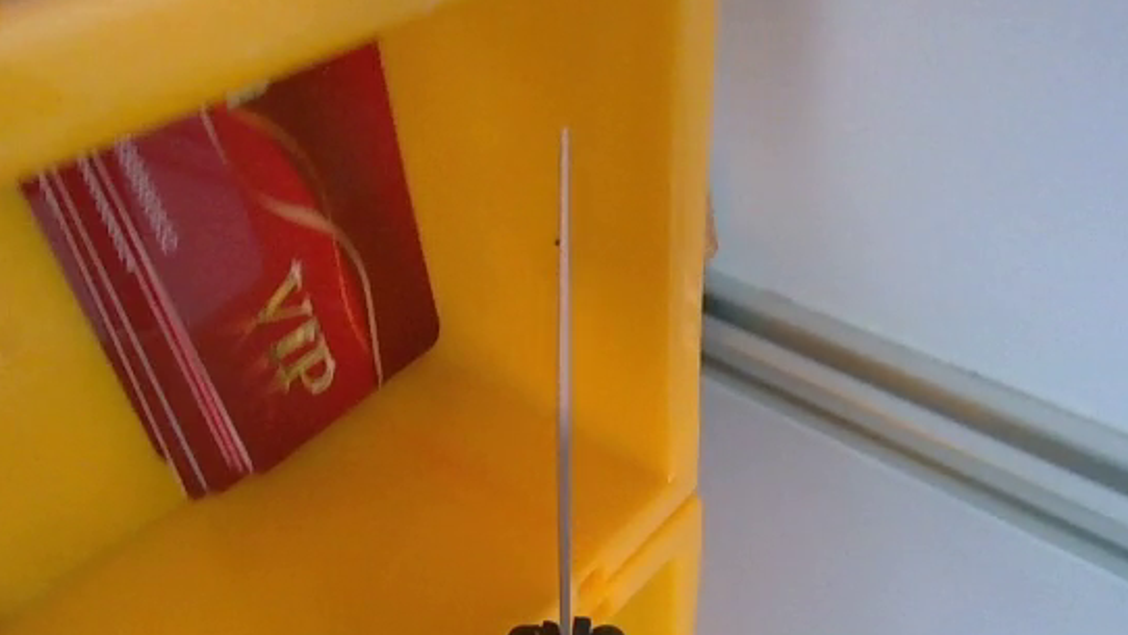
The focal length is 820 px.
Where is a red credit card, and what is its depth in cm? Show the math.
Location: (238, 246)
Edges: (103, 341), (413, 218)
Size in the image = sqrt((413 - 103)^2 + (341 - 218)^2) = 334 px
Real size: about 6.2 cm
Depth = focal length * real size / size in the image = 820 * 6.2 / 334 = 15.2 cm
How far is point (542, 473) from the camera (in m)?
0.16
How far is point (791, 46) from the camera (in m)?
0.22
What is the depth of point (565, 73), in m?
0.12
